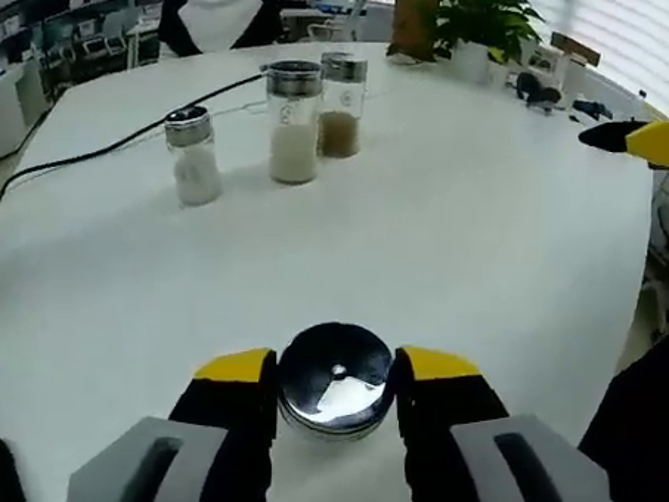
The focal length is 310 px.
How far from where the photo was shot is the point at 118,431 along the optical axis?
134 millimetres

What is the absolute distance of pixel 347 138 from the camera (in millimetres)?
358

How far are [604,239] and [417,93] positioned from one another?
49.4cm

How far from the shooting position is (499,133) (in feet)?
1.668

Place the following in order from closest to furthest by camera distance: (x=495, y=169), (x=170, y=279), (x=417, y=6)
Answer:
(x=170, y=279) → (x=495, y=169) → (x=417, y=6)

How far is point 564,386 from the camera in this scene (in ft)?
0.587

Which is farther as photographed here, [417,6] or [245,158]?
[417,6]

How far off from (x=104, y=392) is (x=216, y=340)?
0.307 feet

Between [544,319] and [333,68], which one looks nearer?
[544,319]

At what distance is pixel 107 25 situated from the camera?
2.292 m

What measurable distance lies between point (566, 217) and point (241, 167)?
42.5cm

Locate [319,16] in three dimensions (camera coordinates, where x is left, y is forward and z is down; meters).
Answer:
(0.158, 2.428, -2.287)

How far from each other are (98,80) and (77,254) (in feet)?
2.633

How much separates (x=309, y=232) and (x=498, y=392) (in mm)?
204

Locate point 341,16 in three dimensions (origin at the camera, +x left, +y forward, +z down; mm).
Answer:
(-65, 2436, -2294)

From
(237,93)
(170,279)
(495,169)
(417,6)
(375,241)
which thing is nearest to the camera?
(170,279)

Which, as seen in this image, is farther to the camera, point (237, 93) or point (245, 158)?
point (237, 93)

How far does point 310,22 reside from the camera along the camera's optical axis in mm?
2552

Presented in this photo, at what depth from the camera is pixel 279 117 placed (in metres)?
0.272

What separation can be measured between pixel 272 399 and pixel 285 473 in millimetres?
90

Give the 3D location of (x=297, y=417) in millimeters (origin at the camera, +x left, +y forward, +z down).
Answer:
(13, 97, 58)

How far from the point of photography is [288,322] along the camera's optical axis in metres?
0.211

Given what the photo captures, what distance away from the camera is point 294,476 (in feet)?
0.460
